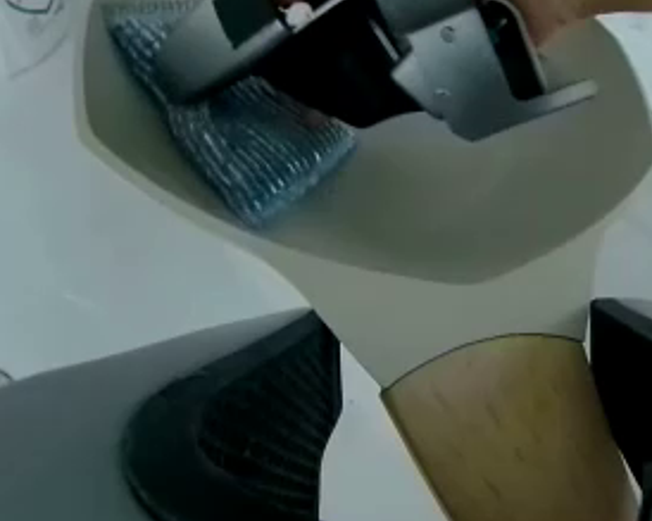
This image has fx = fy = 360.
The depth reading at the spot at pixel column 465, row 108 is 11.2 cm.
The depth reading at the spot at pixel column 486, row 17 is 9.5 cm.
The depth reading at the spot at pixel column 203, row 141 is 16.2 cm.
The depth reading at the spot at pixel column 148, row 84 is 14.8 cm.
